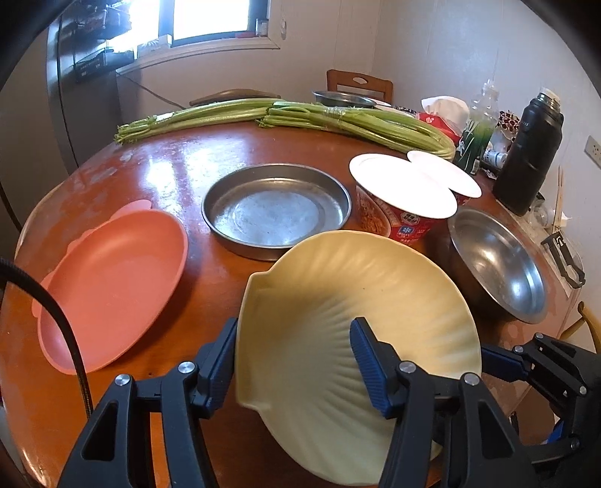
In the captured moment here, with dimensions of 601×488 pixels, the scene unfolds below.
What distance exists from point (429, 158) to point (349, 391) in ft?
0.994

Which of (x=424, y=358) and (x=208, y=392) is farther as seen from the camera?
(x=424, y=358)

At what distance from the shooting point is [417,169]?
0.212m

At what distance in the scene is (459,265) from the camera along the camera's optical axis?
0.150 meters

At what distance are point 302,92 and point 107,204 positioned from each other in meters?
1.323

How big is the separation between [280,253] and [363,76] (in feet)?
4.424

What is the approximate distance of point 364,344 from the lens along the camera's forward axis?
0.095 metres

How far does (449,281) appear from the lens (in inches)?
5.08

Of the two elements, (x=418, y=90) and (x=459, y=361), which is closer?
(x=459, y=361)

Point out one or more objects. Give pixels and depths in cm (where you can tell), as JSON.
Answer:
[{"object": "steel bowl", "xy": [500, 263]}, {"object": "bottle", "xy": [481, 124]}, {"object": "round wooden table", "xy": [180, 158], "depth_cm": 30.5}, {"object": "pink plate", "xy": [113, 285], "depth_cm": 14.0}, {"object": "black flask", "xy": [530, 150]}, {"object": "tissue pack", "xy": [443, 113], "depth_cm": 37.4}]

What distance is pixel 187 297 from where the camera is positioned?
15.3cm

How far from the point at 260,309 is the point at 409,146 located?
0.421 meters

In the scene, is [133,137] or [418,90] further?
[418,90]

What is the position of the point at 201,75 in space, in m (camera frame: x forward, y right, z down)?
(0.856, -0.523, -1.009)

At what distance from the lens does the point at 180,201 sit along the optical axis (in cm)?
22.7

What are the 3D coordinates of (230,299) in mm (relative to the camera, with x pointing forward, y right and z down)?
(155, -48, 26)

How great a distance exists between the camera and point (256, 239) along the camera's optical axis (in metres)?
0.194

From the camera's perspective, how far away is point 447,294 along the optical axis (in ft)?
0.420
